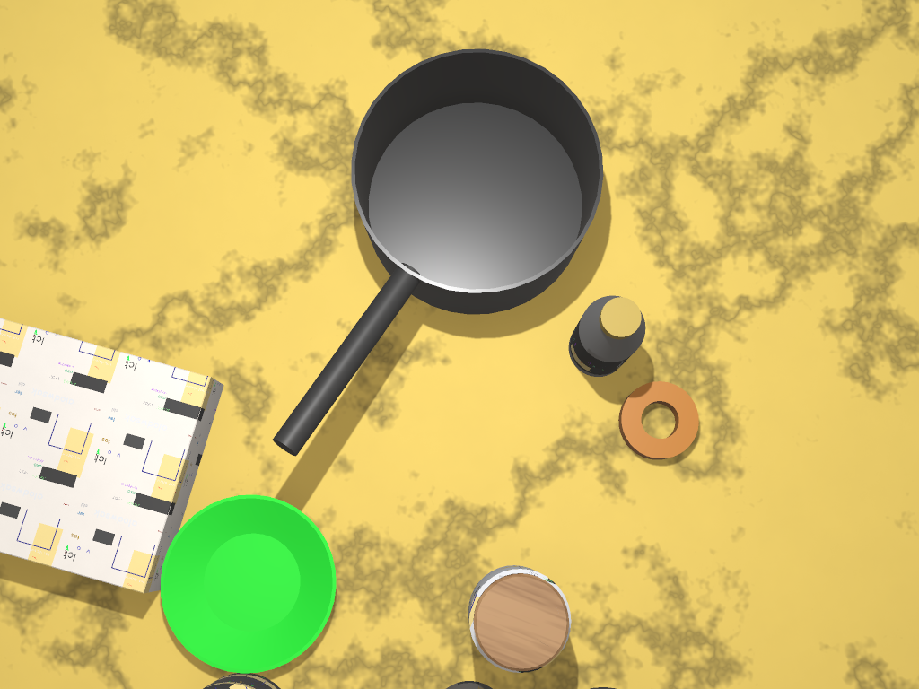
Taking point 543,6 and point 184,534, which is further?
point 543,6

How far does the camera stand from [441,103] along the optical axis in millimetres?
1106

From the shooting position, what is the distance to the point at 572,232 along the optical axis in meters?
1.100

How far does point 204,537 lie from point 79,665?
0.486 feet

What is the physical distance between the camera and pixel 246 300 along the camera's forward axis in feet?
3.593

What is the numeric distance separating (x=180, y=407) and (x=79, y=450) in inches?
3.47

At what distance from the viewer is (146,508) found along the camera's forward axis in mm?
1009

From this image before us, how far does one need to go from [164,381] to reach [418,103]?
1.048 ft

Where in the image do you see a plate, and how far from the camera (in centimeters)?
(248, 583), 105.5 centimeters

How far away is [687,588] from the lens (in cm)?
105.9

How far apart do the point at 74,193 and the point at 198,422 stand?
0.814 feet

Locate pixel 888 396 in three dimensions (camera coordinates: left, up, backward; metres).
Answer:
(-0.370, -0.045, -1.083)

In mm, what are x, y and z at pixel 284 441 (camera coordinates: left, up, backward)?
(130, -72, -932)

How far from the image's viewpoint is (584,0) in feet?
3.727

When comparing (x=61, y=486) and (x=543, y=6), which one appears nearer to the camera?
(x=61, y=486)

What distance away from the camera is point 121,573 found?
3.285 feet

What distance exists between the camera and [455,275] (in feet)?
3.590

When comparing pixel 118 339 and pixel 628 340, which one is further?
pixel 118 339
